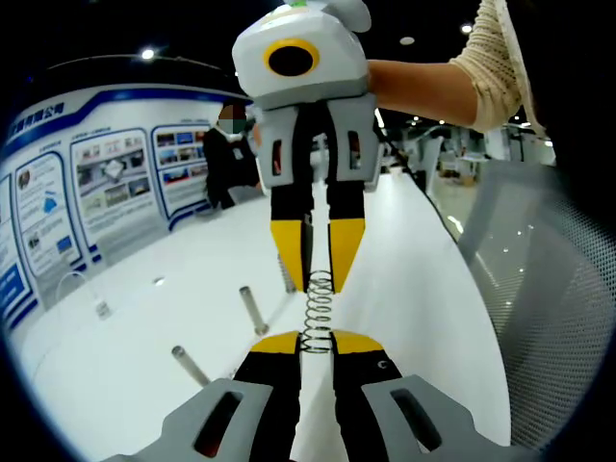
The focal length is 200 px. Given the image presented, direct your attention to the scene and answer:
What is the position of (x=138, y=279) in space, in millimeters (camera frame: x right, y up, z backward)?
(-470, -118, -397)

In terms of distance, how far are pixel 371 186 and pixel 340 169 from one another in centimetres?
2.1

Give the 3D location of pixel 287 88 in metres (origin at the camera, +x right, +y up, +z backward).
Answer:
(-0.014, 0.089, -0.098)

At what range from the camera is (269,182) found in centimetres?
12.6

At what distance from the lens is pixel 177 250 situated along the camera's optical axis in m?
0.581

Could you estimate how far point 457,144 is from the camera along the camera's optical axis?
341.8 centimetres

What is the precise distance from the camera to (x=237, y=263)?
0.398m

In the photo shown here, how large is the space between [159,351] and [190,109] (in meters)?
2.827

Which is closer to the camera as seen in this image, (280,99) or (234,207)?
(280,99)

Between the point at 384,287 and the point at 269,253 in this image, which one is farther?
the point at 269,253

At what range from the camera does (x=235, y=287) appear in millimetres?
306

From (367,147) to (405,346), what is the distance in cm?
16.5

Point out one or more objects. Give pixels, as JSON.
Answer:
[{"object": "spring", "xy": [316, 313]}]

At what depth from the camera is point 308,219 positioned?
5.15 inches

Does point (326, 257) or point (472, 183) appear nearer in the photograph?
point (326, 257)

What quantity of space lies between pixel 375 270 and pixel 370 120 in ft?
0.719

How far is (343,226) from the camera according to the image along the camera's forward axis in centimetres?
11.3

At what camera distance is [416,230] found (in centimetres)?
38.8
